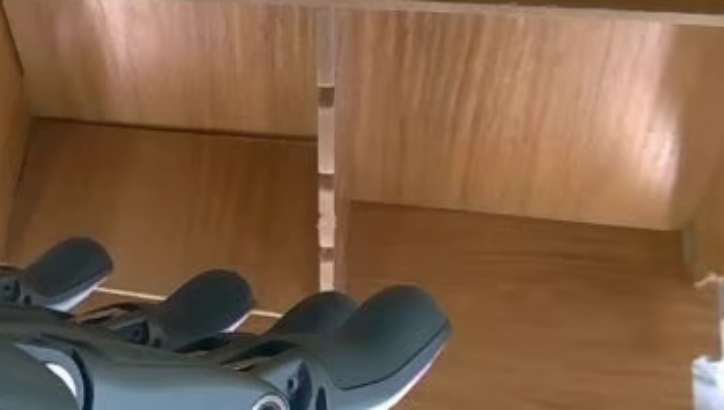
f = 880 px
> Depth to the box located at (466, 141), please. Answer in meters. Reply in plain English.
From the lens, the box located at (466, 141) is about 0.257m away.
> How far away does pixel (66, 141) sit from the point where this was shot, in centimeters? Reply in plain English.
The camera sees pixel (66, 141) at a depth of 25.3cm.
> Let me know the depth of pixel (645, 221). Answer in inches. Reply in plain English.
Pixel (645, 221) appears at a camera distance of 10.9in.
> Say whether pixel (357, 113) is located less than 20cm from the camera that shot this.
nope
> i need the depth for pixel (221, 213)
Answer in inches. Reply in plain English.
Pixel (221, 213) has a depth from the camera of 9.7in.
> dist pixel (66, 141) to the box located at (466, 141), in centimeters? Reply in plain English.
Taking depth into account, pixel (66, 141) and the box located at (466, 141) are 11.6cm apart.
